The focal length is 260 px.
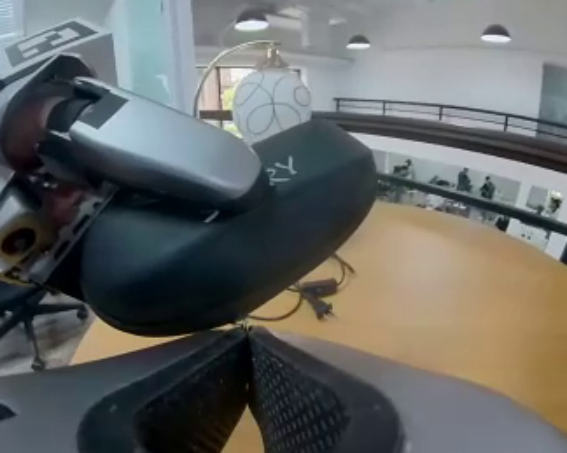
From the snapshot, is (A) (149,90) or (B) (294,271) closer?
(B) (294,271)

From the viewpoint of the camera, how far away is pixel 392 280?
1.579 feet

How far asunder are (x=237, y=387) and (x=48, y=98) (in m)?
0.162

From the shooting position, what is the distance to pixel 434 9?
3.844 m

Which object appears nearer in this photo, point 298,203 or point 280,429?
point 280,429

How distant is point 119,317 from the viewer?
98 millimetres

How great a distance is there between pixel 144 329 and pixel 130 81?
274.8cm

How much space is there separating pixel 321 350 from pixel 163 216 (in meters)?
0.077

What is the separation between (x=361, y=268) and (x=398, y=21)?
6107 millimetres

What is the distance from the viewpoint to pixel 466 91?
4418 mm

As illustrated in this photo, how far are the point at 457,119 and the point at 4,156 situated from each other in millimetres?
6437

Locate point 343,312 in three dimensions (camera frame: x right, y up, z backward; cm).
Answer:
(9.6, -13.5, -41.2)

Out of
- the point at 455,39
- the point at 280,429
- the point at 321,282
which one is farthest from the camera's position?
the point at 455,39

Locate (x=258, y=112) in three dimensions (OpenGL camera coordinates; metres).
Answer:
(-0.035, 0.169, -0.368)

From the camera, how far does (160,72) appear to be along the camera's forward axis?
5.172 ft

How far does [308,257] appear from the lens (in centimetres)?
11.8

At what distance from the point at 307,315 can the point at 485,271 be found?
0.401 metres

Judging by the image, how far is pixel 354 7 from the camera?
3999mm

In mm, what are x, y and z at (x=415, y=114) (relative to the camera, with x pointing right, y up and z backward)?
(2914, 2348, -5204)

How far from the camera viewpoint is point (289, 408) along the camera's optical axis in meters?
0.067

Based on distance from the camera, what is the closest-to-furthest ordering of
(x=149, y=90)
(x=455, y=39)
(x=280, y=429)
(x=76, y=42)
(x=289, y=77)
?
(x=280, y=429) → (x=76, y=42) → (x=289, y=77) → (x=149, y=90) → (x=455, y=39)

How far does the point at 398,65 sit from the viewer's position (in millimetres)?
4906

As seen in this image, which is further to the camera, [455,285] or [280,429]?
[455,285]
